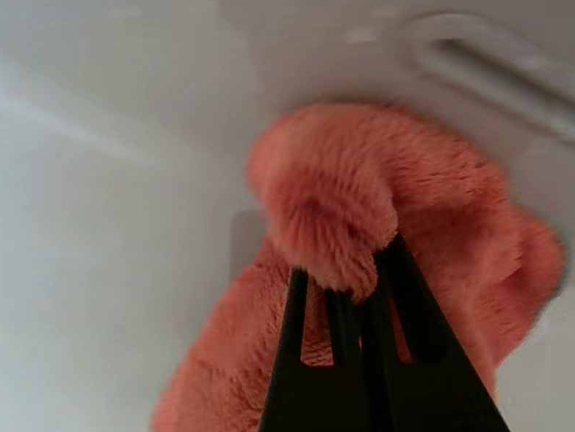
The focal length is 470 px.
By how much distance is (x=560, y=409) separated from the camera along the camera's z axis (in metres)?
0.178

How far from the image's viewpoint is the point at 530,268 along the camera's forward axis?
0.152 meters

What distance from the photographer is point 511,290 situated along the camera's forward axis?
15.2 cm

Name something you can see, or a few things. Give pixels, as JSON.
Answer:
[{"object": "orange-red fluffy towel", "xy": [399, 211]}]

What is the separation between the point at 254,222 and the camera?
151 mm

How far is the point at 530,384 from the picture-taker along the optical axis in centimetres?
17.5

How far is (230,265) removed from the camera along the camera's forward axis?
0.512ft

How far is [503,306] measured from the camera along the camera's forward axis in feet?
0.496

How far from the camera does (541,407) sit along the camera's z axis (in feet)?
0.583
